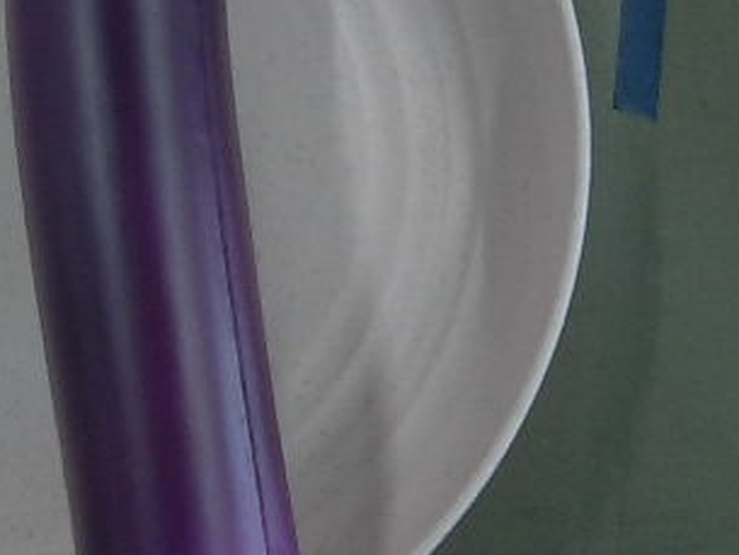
The point at column 76, row 374 has a depth from the camera of 18 centimetres.
The point at column 369, row 18 is more remote from the camera than the point at column 83, row 156 by 6 centimetres.
From the viewpoint of this photo, the point at column 425, row 410 is 23 centimetres away.
Along the camera's viewing axis, the point at column 248, row 90 is 24 centimetres out.
The camera is separated from the point at column 485, row 100 by 24 centimetres.
